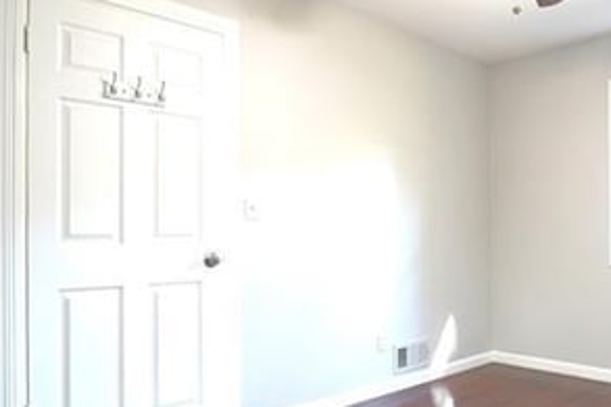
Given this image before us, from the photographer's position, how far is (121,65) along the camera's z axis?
9.21ft

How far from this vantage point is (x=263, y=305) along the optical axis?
10.4 ft

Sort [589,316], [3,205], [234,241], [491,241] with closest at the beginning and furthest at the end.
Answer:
1. [3,205]
2. [234,241]
3. [589,316]
4. [491,241]

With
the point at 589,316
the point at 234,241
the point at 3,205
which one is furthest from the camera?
the point at 589,316

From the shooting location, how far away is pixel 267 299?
10.4 feet

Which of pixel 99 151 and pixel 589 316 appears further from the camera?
pixel 589 316

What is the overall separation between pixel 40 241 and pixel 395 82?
239 cm

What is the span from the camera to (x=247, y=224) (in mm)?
3139

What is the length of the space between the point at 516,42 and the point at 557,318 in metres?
2.14

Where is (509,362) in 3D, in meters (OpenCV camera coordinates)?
(1.69, 1.31, 4.23)

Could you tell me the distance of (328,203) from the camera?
3.48m

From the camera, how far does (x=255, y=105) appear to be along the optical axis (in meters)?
3.20

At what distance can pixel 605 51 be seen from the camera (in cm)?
368

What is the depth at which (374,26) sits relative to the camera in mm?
3783

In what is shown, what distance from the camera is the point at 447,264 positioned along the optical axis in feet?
13.5

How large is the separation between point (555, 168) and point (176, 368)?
9.83 ft

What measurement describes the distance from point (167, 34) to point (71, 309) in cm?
137

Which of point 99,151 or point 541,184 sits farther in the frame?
point 541,184

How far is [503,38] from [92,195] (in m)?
2.93

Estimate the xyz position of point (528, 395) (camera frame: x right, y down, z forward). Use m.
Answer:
(1.48, 1.27, 3.36)

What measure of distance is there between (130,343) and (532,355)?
296 centimetres

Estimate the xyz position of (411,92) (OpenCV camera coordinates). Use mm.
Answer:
(809, -807, 3986)
